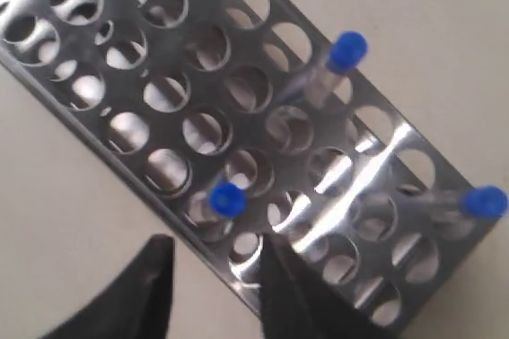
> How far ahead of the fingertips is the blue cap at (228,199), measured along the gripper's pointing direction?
1.5 in
